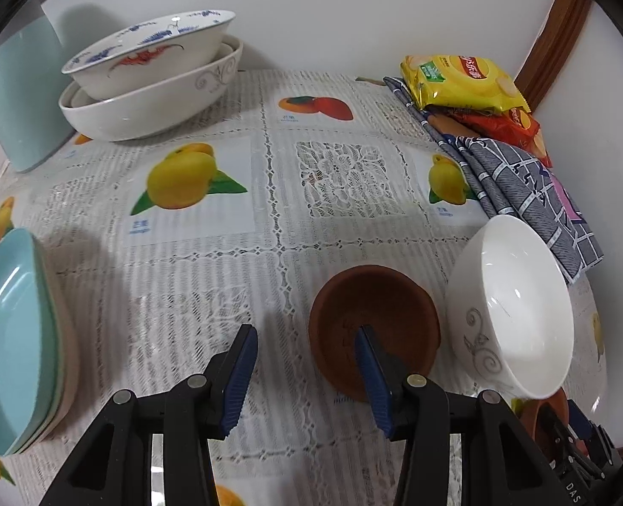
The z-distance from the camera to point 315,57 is 31.0 cm.
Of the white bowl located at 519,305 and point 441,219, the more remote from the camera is point 441,219.
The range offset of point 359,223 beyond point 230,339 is 5.4 cm.
